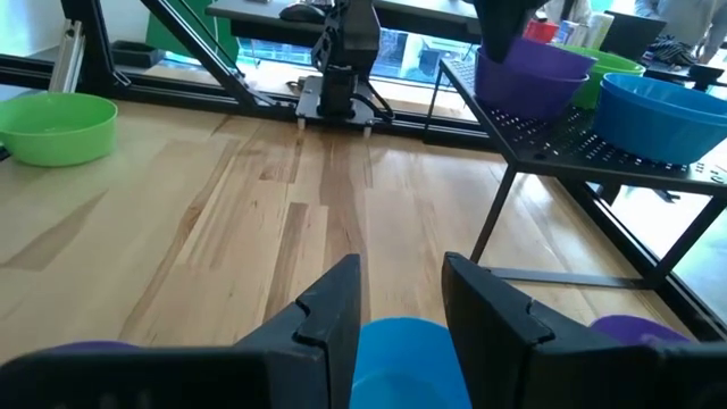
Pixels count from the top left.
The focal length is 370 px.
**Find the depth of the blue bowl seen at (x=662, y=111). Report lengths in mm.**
310 millimeters

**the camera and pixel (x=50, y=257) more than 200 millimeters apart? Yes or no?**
yes

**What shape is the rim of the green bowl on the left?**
Its rim is round.

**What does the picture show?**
A robot gripper is over a wooden work surface with colorful bowls, a black metal rack and another robot arm in the background.

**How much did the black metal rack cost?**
Can't tell from the photo.

